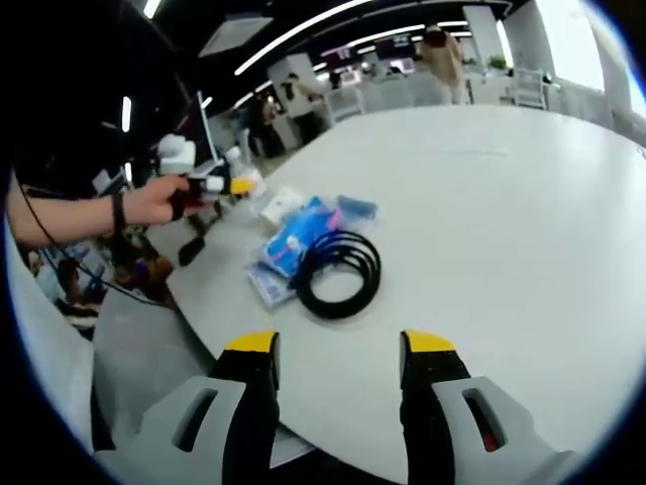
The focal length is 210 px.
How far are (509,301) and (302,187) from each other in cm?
49.5

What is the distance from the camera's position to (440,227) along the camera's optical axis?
26.8 centimetres

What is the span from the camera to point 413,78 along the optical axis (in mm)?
2039

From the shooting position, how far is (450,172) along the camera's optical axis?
356 mm

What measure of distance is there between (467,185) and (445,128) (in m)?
0.350

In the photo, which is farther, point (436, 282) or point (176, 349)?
point (176, 349)

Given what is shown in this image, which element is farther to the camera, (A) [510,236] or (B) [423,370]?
(A) [510,236]

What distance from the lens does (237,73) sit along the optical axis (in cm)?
320.2

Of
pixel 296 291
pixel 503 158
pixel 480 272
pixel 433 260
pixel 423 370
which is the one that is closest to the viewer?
pixel 423 370

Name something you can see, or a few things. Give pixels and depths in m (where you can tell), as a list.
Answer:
- cable coil (338, 271)
- small white box (279, 208): 0.382 m

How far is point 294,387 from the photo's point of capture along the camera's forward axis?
17.7 cm

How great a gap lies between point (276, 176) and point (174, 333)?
57.9 cm

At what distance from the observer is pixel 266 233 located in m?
0.423

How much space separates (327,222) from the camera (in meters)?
0.328

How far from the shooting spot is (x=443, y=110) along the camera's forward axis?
0.707 meters

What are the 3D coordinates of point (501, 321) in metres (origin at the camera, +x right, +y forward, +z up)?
(0.162, 0.148, -0.082)

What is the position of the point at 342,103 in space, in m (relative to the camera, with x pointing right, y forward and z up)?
(0.133, 2.629, 1.901)

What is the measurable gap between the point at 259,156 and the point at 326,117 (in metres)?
1.656
